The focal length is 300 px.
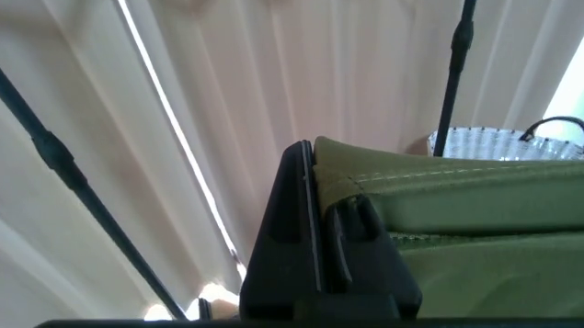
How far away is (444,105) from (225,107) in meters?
0.516

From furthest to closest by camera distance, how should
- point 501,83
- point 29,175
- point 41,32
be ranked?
point 501,83 > point 29,175 > point 41,32

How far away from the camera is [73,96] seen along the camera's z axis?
59.6cm

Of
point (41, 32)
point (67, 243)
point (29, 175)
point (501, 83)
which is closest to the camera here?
point (41, 32)

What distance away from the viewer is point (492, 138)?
927 mm

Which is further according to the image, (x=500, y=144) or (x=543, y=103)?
(x=543, y=103)

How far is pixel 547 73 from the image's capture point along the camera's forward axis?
1.097 meters

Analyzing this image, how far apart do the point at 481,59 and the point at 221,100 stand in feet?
2.618

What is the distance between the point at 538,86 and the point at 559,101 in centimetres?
19.1

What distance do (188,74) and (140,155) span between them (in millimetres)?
249

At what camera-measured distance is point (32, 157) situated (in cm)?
63.9

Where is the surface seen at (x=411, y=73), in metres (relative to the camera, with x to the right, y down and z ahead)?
(0.342, -0.261, 0.869)

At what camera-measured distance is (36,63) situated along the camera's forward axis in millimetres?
533

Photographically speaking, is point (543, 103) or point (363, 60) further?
point (543, 103)

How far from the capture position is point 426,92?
943 mm

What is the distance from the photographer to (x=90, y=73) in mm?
599

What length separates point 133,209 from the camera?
807 mm

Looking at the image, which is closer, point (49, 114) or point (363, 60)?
point (49, 114)

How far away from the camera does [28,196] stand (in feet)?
2.232

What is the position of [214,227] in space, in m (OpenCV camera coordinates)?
(-0.242, 0.199, 0.946)

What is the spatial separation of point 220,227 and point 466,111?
3.020ft

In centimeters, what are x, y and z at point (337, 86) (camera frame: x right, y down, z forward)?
(11.6, -20.0, 78.6)

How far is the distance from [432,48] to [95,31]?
815mm
